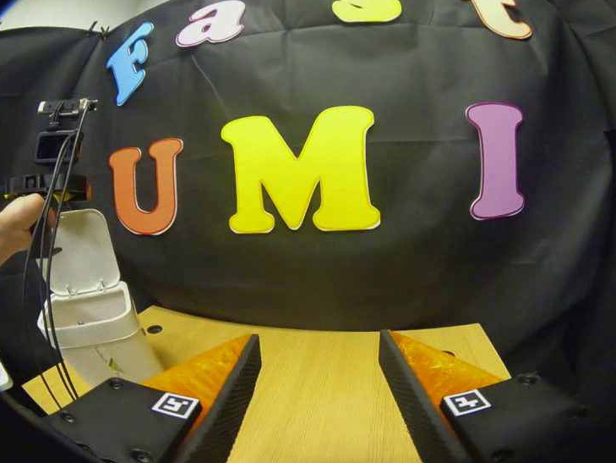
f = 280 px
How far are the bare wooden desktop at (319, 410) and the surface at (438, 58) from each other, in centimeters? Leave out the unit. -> 94.7
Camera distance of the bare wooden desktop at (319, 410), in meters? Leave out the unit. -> 0.442
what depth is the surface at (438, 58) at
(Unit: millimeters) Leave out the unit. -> 466
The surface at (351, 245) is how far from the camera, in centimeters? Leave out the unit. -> 61.8
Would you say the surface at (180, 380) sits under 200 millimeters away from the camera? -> Yes.
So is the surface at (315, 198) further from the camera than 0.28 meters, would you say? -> Yes.
